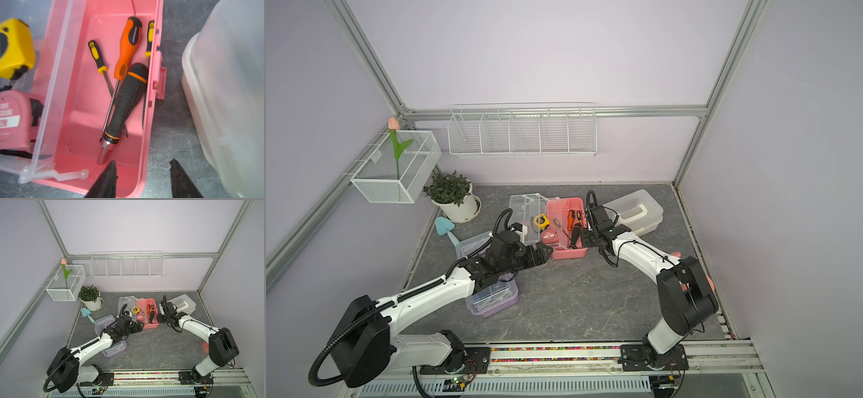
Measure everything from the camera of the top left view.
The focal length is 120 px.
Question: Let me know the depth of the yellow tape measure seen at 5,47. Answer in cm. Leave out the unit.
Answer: 12.8

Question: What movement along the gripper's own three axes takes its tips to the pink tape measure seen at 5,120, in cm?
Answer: 13.2 to the left, 2.1 up, 3.2 forward

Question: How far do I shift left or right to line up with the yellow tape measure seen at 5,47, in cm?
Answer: 14.7 to the left

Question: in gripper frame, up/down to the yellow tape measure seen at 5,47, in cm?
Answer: 7.8 up

